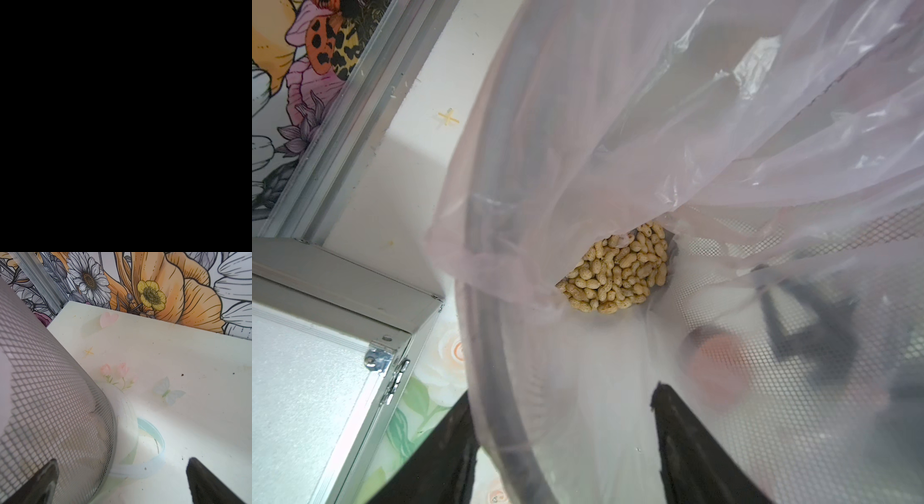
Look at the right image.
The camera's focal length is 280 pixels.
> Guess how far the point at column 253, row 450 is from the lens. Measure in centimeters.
14.4 centimeters.
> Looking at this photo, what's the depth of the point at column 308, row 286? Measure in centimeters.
18.6 centimeters.
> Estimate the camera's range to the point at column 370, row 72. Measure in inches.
12.2 inches.
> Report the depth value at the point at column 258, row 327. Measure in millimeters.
143 millimeters.
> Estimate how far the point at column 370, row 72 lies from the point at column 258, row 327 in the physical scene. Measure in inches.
11.7 inches.
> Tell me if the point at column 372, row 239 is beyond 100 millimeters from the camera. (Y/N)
Y.
